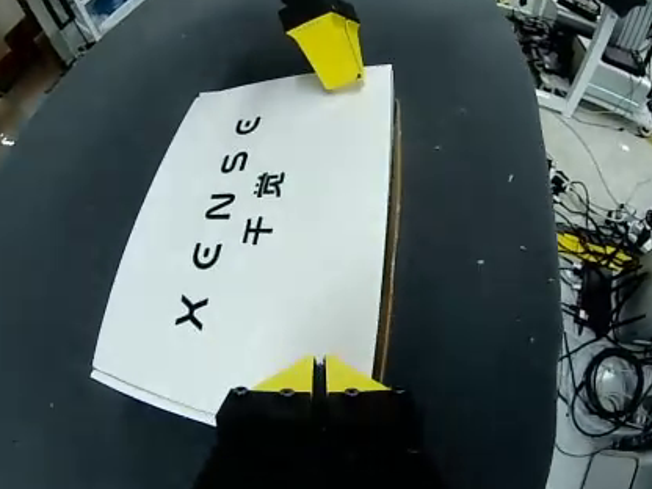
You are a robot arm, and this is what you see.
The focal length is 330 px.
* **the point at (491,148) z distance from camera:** 21 centimeters
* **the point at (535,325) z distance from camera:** 16 centimeters
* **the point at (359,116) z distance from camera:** 15 centimeters
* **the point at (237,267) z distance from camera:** 13 centimeters
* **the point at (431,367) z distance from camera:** 15 centimeters
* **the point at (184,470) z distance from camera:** 14 centimeters
